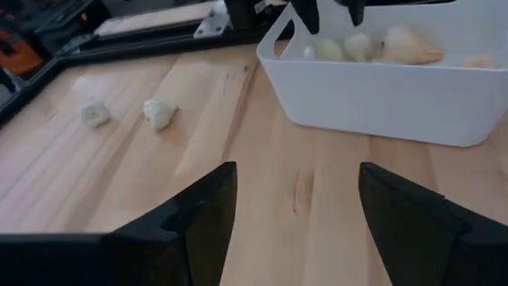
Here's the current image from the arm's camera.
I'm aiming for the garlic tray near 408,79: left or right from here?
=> right
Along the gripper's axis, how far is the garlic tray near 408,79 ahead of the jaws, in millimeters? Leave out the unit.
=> 102
